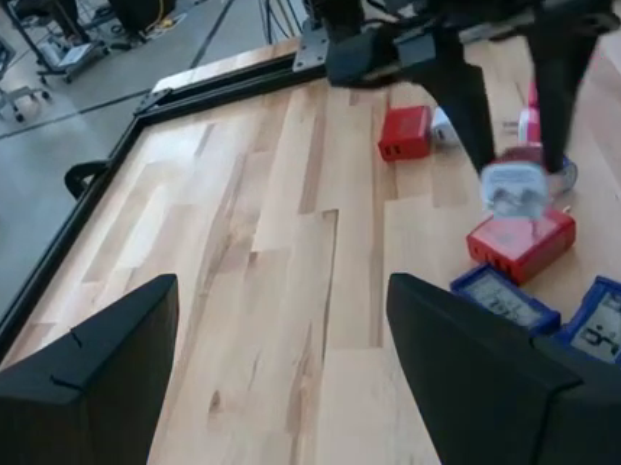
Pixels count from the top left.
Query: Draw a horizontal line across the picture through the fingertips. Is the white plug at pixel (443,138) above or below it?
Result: Above
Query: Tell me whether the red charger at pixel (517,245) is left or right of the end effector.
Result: Right
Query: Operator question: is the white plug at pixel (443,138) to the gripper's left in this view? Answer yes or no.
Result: No
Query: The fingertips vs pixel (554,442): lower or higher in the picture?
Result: Higher
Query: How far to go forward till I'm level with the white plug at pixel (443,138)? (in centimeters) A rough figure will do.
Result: Approx. 37 centimeters
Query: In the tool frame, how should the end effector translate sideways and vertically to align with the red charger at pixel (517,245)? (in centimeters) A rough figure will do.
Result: 18 centimeters right, 8 centimeters down
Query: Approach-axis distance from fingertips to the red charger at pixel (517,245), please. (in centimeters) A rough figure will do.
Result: Approx. 20 centimeters
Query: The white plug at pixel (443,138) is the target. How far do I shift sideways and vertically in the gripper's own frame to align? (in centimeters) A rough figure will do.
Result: 19 centimeters right, 4 centimeters down
